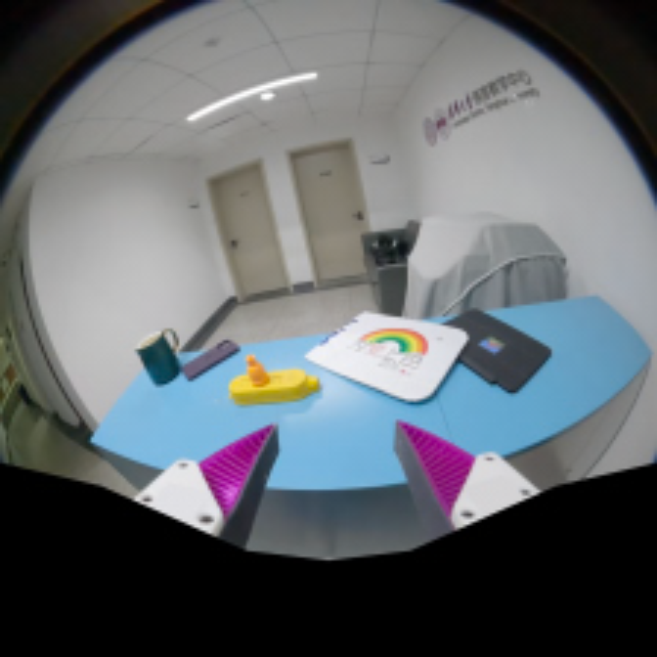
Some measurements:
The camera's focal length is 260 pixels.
does the spot at (195, 467) sit further than 0.2 m away from the lens
Write 1 for yes and 0 for no.
0
I'd like the distance from the camera to the spot at (274, 230). I need it in metres. No need to be exact.
3.5 m
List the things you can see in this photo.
A dark green mug, a dark flat phone-like object, a yellow item with an orange piece on top, a white rainbow-printed item, a black flat item, a blue table, two doors, a grey-covered object and two gripper fingers.
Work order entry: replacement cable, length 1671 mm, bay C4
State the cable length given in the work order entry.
1671 mm
delta depth the point located at (494, 265) vs the spot at (250, 473), in metres? No need to be exact.
0.6 m
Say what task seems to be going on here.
An open two-fingered gripper faces a table of objects, perhaps about to pick one up, but the exact task isn't clear.
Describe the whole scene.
A gripper with purple ribbed fingers is held open in front of a light blue table with a curved edge, where a mug and several other small or flat items are laid out. Behind it is a white-walled room with two closed beige doors, a lit ceiling strip and lettering on the right wall. Something large under a grey cover stands beyond the table.
